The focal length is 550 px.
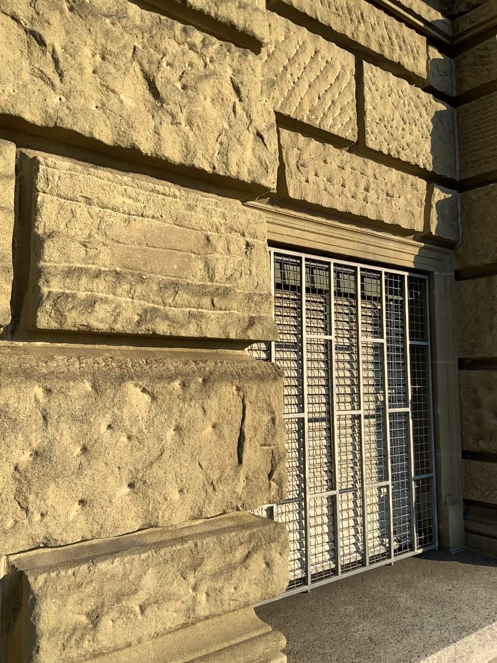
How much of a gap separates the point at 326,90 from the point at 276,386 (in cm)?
154

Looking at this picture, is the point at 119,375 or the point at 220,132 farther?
the point at 220,132

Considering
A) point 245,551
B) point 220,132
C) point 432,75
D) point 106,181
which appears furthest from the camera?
point 432,75

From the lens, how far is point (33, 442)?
1254 mm

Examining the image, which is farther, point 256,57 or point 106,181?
point 256,57

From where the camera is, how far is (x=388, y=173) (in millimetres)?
2809

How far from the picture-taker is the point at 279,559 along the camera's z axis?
168cm

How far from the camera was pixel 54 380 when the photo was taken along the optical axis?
1305mm

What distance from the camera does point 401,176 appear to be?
2871 mm

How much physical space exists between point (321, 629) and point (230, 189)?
1660 millimetres

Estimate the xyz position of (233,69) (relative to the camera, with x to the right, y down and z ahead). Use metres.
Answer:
(-0.05, -0.81, 1.76)

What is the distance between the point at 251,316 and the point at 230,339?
0.10m

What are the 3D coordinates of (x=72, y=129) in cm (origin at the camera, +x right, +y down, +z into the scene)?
(-45, -50, 140)

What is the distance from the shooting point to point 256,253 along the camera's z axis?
5.87ft

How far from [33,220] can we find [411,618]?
6.41 feet

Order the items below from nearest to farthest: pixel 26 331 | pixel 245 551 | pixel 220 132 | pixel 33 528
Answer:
pixel 33 528
pixel 26 331
pixel 245 551
pixel 220 132

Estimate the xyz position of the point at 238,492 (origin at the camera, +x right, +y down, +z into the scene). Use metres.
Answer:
(-0.03, 0.48, 1.58)

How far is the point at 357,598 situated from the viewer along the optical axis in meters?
2.28

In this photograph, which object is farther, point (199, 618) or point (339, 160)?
point (339, 160)

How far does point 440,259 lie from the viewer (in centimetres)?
312

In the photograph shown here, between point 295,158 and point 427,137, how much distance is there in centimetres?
111

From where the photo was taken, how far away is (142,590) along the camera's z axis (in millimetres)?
1374

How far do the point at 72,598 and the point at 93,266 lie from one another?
796 millimetres
